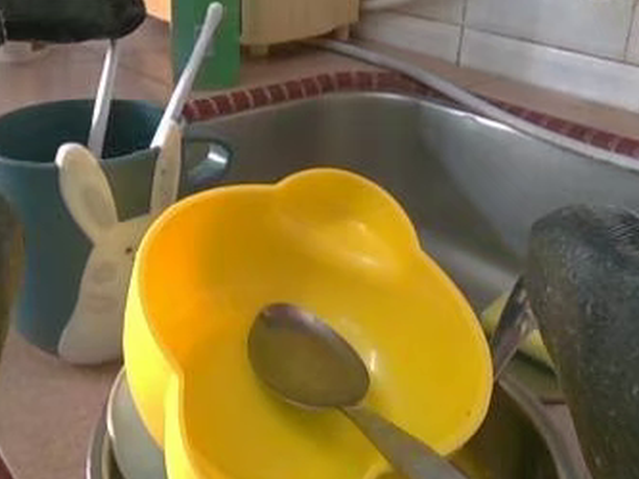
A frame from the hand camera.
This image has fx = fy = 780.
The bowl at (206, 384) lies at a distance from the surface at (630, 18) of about 0.538 m.
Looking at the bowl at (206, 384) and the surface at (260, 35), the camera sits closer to the bowl at (206, 384).
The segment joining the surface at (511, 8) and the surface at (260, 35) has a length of 0.231 m.
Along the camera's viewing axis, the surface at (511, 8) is 0.707 m out.
